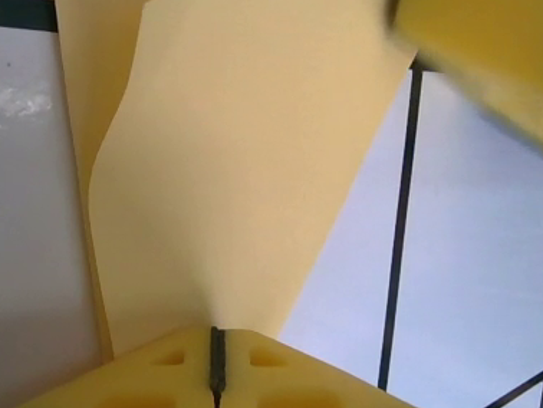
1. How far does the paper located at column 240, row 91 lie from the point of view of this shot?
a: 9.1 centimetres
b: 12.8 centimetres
a
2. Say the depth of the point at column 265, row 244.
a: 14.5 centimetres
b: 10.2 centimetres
b
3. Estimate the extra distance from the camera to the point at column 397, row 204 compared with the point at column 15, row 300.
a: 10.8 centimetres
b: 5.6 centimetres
b
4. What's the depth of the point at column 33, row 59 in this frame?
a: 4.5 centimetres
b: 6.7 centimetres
b
